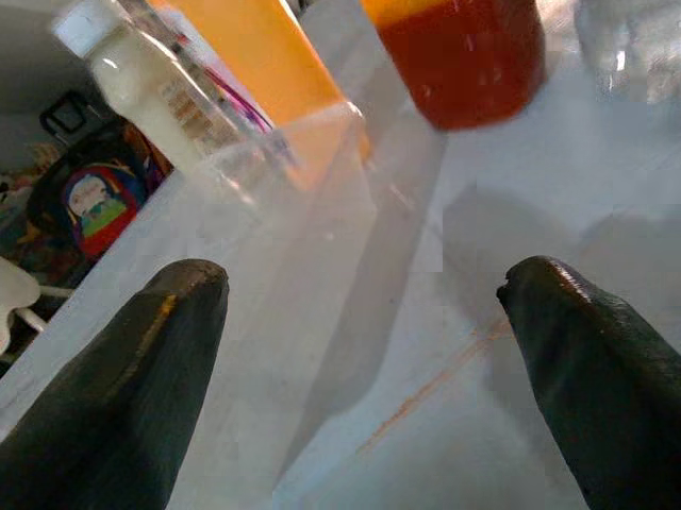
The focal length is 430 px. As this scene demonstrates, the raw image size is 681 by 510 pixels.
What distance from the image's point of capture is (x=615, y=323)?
69 mm

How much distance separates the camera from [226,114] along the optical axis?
0.277m

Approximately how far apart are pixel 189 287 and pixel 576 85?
16.2 cm

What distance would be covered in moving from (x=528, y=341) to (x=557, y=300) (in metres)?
0.016

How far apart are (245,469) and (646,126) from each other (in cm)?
16.4

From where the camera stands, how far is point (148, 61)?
0.788ft

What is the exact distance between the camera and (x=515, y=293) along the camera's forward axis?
0.326ft

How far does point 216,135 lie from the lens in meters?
0.268

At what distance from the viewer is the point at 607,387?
6.7 cm

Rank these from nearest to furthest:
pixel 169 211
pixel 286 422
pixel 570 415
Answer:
1. pixel 570 415
2. pixel 286 422
3. pixel 169 211

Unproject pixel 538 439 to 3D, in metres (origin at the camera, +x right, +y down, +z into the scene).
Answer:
(0.043, 0.041, 0.093)

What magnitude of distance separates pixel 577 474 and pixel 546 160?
4.17 inches

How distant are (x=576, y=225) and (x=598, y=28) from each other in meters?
0.077

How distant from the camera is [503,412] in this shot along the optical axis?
10.2 cm

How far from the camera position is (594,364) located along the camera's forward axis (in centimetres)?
7.0

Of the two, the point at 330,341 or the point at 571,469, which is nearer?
the point at 571,469

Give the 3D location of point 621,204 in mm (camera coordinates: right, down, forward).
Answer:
(80, -13, 122)

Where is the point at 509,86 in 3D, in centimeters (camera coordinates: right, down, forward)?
(6.5, -6.4, 16.6)

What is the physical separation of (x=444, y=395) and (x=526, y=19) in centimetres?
13.3

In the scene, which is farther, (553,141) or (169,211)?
(169,211)

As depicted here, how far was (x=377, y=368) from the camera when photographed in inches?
5.21

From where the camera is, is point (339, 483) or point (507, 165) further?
point (507, 165)

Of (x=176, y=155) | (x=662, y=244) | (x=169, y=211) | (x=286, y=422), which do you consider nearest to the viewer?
(x=662, y=244)
